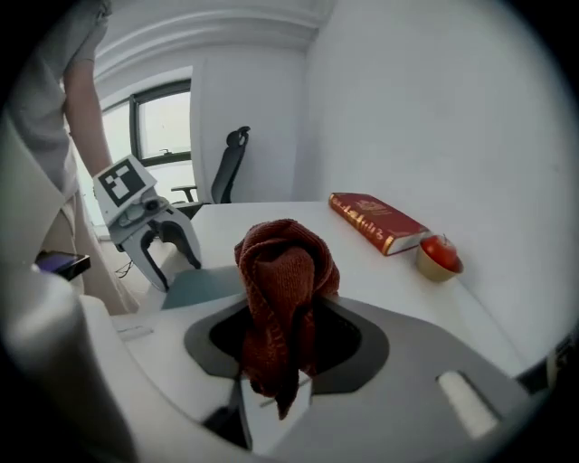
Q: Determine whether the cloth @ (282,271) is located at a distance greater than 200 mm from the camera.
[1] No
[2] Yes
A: [1]
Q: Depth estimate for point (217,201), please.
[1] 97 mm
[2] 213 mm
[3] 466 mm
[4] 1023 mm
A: [4]
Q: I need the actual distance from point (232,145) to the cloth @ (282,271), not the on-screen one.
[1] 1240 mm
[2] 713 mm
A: [1]
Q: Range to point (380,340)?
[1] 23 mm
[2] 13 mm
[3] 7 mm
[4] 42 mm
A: [4]
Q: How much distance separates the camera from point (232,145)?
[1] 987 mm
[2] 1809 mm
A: [1]
